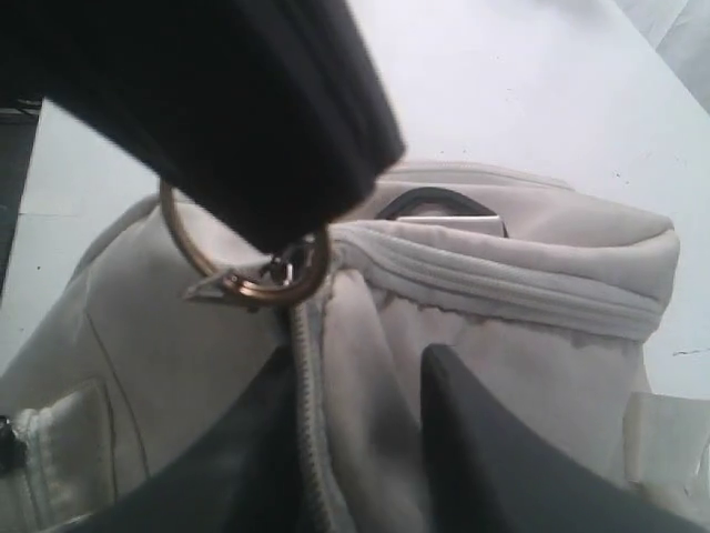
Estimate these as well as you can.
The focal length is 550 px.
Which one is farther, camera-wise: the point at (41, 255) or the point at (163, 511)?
The point at (41, 255)
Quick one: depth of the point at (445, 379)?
Around 99 millimeters
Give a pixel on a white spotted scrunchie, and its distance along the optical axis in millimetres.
Not in this picture
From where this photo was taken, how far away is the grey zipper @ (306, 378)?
Around 102 millimeters
